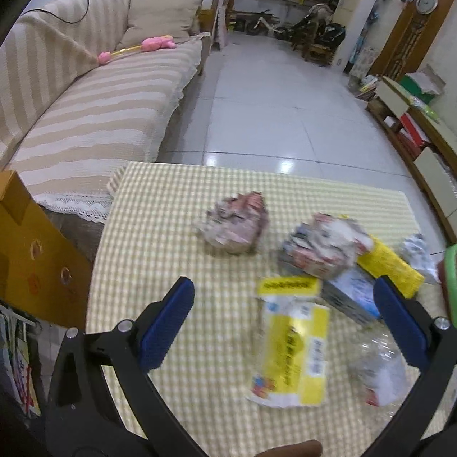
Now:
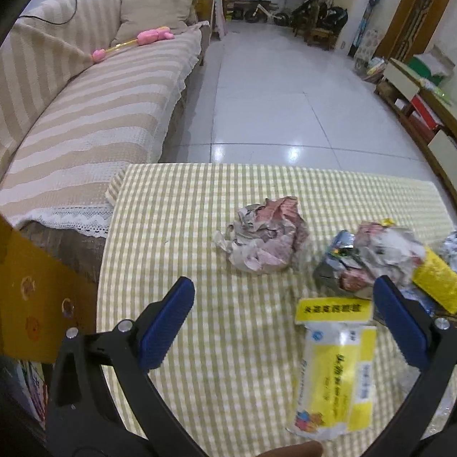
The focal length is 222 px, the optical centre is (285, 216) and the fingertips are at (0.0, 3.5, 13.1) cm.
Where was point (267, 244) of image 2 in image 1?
[235, 227]
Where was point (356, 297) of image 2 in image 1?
[306, 274]
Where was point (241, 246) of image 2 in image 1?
[214, 227]
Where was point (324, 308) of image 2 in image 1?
[279, 284]
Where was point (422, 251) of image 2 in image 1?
[369, 241]
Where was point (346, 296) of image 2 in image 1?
[300, 275]
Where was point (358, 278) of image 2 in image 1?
[307, 256]
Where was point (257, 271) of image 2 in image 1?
[225, 247]
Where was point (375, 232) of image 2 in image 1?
[326, 221]
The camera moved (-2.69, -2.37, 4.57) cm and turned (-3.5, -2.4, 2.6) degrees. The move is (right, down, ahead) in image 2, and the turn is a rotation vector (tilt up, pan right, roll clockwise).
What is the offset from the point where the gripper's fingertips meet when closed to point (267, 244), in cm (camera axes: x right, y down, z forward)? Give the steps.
Same point in image 1: (235, 227)
Lens distortion: small
Corrected for the turn = (235, 227) rotated by (3.5, 2.4, -2.6) degrees = (245, 215)
Shift in y = 215 - 244 = -29 px
Pixels from centre = 215 - 216 = -1 px
Depth = (focal length * move down - pixels from centre * move ahead) / shift = (222 * (-2.37) - (-1) * 4.57) / (-29) = (-526.14 - (-4.57)) / (-29) = -521.57 / (-29) = 18.0 cm
Right of the camera = (x - centre x) * depth / focal length = (267 - 285) * 18.0 / 222 = -1.5 cm
Down from the camera = (y - centre y) * depth / focal length = (244 - 216) * 18.0 / 222 = 2.3 cm
Offset = (right, down, depth) - fingertips = (-1.5, 2.3, 18.0) - (0.0, 3.5, 13.1) = (-1.5, -1.2, 4.9) cm
Between the fingers? no
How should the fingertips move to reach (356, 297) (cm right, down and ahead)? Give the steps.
Same point in image 1: (306, 274)
Lens distortion: too large to triangulate
Estimated depth: about 18.0 cm
Right of the camera: about 6.2 cm
Down from the camera: about 7.2 cm
Offset = (right, down, depth) - fingertips = (6.2, 7.2, 18.0) - (0.0, 3.5, 13.1) = (6.2, 3.7, 4.9) cm
Between the fingers? no
